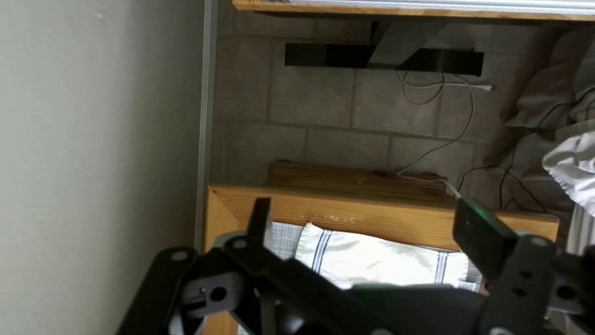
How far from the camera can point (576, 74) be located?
0.863 meters

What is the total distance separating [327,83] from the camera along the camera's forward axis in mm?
1244

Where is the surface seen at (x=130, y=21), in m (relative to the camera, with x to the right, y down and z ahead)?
(-0.378, -0.332, 0.762)

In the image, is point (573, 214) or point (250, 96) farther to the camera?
point (250, 96)

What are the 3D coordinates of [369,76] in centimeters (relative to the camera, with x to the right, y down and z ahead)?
(25.2, -33.8, 122.5)

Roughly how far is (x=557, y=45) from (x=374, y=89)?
1.911ft

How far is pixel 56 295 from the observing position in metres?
0.634

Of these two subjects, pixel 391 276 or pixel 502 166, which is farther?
pixel 502 166

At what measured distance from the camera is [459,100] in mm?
1207

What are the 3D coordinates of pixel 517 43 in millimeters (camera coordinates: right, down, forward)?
(741, -431, 1159)

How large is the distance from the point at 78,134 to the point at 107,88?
0.405 feet

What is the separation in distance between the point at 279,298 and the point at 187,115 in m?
1.095

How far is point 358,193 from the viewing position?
3.137 ft

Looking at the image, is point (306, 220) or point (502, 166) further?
point (502, 166)

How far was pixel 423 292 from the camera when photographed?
0.313 feet

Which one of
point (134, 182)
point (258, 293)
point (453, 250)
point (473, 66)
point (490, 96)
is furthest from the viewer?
point (490, 96)

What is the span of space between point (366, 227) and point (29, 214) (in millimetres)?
575

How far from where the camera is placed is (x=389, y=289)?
3.80 inches

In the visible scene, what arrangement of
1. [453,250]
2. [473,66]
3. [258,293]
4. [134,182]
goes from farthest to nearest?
[473,66] > [134,182] > [453,250] > [258,293]

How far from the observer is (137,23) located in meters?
0.786

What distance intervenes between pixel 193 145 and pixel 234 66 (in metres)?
0.338

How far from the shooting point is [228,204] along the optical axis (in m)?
0.668

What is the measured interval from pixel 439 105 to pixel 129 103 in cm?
99.4
